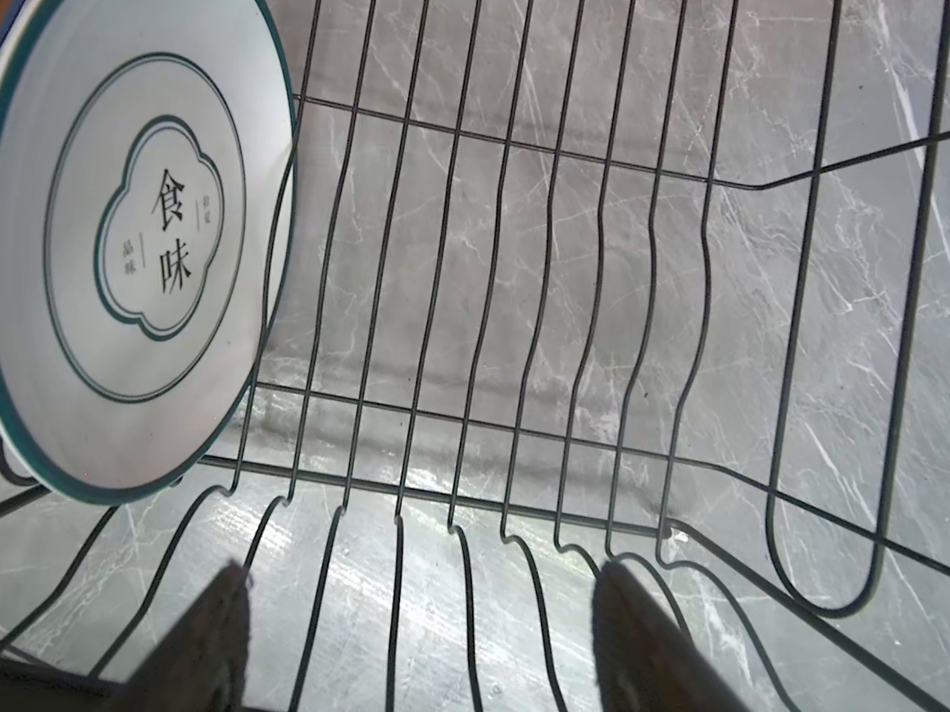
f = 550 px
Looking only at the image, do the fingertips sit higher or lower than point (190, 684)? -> higher
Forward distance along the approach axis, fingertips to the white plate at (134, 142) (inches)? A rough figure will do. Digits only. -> 5
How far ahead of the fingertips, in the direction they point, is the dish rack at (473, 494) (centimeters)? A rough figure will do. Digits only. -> 15
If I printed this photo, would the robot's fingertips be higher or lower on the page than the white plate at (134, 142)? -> lower
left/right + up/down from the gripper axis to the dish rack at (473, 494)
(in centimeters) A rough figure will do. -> right by 3 and down by 14
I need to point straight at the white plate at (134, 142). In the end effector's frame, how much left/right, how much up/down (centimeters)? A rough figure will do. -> left by 9 and up by 4
